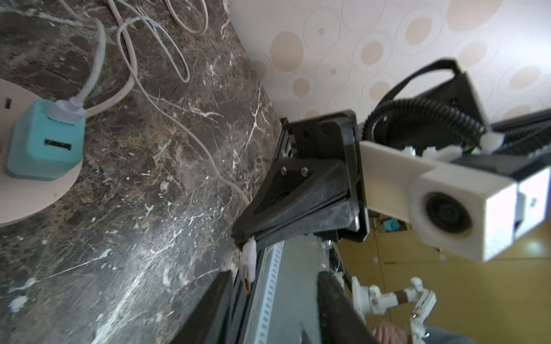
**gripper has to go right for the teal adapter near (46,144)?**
no

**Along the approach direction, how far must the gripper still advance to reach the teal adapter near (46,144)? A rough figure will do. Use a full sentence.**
Only counting the approach direction, the teal adapter near (46,144) is forward of the fingertip plane by 6 cm.

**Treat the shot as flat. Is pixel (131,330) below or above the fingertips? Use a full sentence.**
In the shot, pixel (131,330) is below the fingertips.

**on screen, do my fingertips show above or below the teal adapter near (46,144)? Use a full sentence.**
The fingertips appear below the teal adapter near (46,144) in the image.

